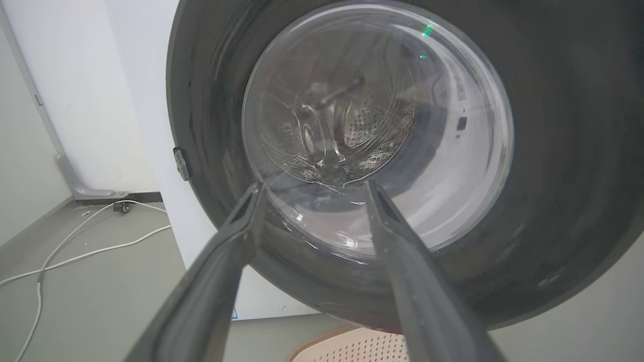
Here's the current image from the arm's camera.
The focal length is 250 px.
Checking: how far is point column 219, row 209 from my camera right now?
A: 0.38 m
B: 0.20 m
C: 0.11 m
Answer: A
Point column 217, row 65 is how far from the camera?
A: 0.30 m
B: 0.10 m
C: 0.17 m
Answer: A
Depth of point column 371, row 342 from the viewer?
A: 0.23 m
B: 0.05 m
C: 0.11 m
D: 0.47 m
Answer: D
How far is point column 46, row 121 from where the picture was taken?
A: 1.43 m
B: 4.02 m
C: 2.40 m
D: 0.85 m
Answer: D
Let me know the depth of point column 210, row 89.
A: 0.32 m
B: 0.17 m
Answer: A
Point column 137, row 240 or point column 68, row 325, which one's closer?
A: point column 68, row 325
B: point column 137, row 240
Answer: A
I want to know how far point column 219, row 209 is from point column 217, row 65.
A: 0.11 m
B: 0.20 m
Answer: B
